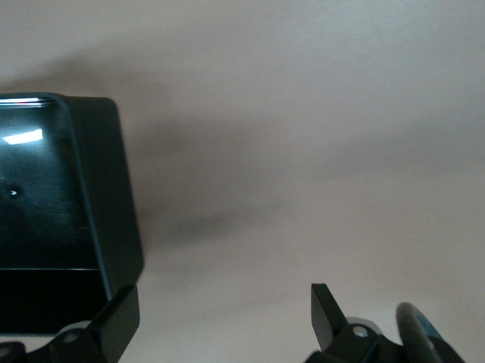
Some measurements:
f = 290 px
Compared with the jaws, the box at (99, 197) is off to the left.
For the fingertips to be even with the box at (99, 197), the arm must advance 10.7 centimetres.
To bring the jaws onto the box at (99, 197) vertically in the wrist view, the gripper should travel 3.5 centimetres up.
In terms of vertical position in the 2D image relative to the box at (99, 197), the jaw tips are further down.
